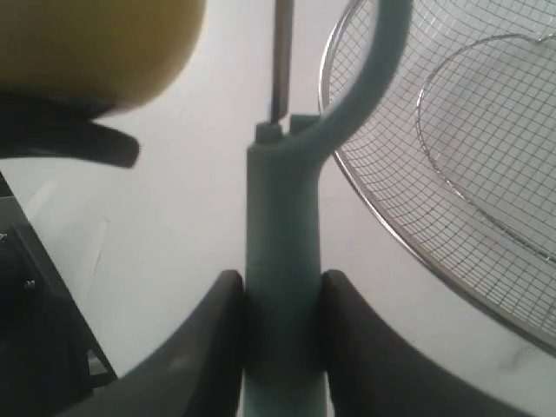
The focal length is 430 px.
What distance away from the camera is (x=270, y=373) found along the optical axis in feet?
0.323

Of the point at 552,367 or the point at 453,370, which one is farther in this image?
the point at 453,370

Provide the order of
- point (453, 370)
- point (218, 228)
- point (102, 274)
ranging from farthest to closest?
point (102, 274), point (218, 228), point (453, 370)

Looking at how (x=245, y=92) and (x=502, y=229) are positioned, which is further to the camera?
(x=245, y=92)

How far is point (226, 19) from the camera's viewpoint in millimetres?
405

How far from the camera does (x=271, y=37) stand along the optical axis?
0.376 m

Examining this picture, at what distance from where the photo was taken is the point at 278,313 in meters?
0.099

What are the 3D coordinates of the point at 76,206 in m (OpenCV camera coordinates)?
(-0.200, 0.016, 0.428)

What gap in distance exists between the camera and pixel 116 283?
0.379m

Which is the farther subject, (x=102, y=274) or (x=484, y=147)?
(x=102, y=274)

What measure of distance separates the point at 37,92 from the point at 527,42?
295mm

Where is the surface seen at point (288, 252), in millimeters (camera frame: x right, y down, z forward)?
(3, 14, 99)

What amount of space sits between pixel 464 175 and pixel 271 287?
21.4 cm

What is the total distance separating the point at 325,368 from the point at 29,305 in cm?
38.2

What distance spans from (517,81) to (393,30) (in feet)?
0.728

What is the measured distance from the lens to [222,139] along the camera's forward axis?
369mm

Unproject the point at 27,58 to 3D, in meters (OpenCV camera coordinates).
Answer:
(-0.040, -0.021, 0.069)

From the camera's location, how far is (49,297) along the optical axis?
1.300ft

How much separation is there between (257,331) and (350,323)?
0.024 meters

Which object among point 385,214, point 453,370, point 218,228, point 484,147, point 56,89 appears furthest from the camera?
point 218,228

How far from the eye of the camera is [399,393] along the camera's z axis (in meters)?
0.063

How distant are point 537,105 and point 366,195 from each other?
0.417ft

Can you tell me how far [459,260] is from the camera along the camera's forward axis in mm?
263
